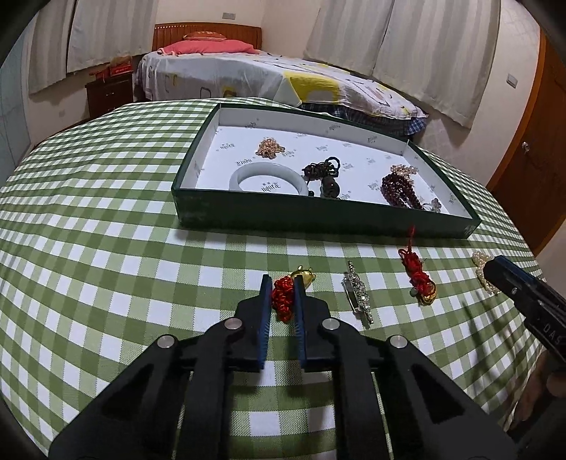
(1) depth of the point at x=340, y=233 relative to the point at x=314, y=263, how much more
Solution: 2.3 cm
(2) How far apart, point to point, are the point at x=321, y=59 and the point at x=439, y=94?
1) 243.9 cm
2) 112.9 cm
Solution: 2)
(3) How far away from the viewer does the point at x=439, y=94 sit?
1) 106.6 cm
2) 74.1 cm
Solution: 1)
(4) In this picture, how far from the camera is the point at x=117, y=167?
1) 10.4 cm
2) 5.9 cm
3) 32.9 cm
4) 18.5 cm
Solution: 4)
(5) From this vantage point, how far off is the point at x=286, y=79?
1) 89.9 cm
2) 44.8 cm
Solution: 2)
(6) How much is the distance from the point at x=117, y=167 to the point at x=340, y=233?
1) 37.3 cm
2) 24.3 cm
3) 15.9 cm
4) 10.3 cm
Solution: 2)
